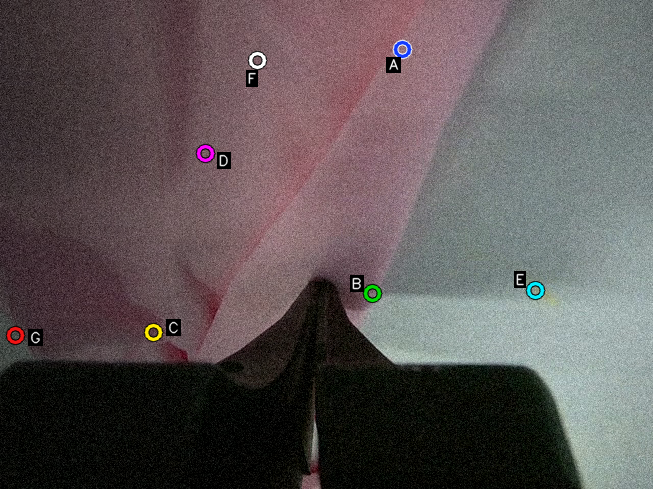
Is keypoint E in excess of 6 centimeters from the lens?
Yes.
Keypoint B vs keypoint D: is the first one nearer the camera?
No.
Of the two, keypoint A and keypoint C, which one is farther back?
keypoint C
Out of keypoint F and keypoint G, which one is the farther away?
keypoint G
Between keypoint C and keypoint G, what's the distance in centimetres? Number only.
10.1
